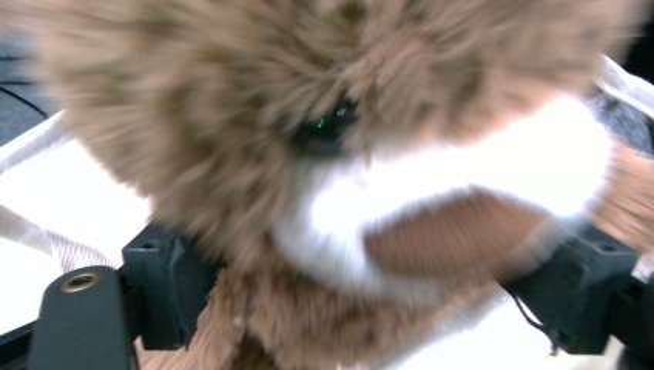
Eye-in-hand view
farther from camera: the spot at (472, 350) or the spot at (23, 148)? The spot at (23, 148).
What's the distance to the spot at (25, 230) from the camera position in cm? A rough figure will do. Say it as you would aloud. Twenty-nine centimetres.
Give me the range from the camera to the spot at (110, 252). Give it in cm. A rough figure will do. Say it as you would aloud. Twenty-eight centimetres.
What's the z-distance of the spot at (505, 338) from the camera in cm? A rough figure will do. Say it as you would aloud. Twenty-eight centimetres.
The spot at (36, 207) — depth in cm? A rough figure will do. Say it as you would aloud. Thirty centimetres.
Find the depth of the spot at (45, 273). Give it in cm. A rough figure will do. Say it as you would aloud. Twenty-seven centimetres.
